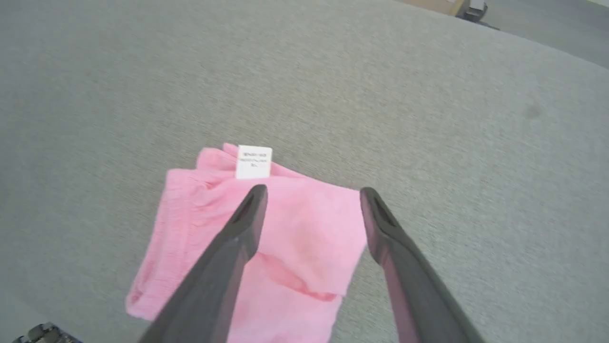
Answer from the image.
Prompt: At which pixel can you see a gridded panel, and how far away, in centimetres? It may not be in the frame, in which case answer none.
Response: none

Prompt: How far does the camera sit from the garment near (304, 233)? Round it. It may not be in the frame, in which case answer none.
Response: 18 cm

